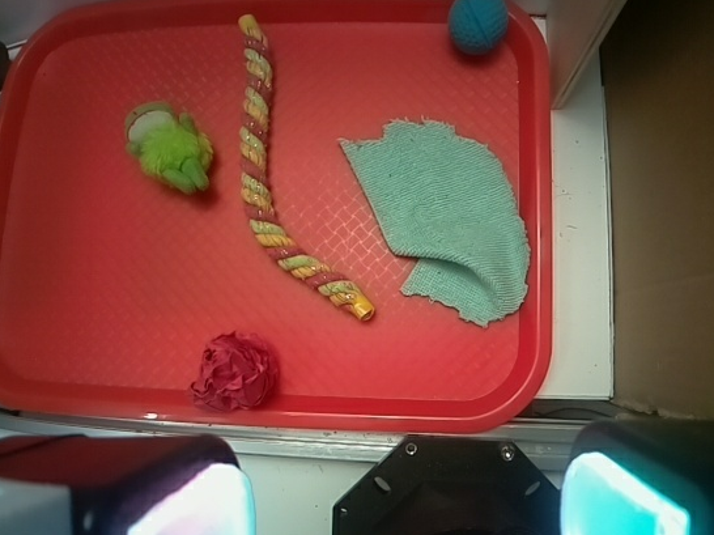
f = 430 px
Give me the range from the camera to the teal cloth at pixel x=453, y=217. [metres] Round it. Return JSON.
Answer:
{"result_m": 0.29}
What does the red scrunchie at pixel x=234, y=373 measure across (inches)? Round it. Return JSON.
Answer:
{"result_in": 2}
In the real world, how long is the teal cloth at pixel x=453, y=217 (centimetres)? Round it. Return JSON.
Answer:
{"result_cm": 15}
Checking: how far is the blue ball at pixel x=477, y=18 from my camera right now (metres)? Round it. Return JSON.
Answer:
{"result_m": 0.28}
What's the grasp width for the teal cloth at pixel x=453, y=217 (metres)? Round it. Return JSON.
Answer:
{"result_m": 0.09}
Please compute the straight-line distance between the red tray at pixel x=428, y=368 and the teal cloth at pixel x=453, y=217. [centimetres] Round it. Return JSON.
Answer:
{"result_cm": 10}
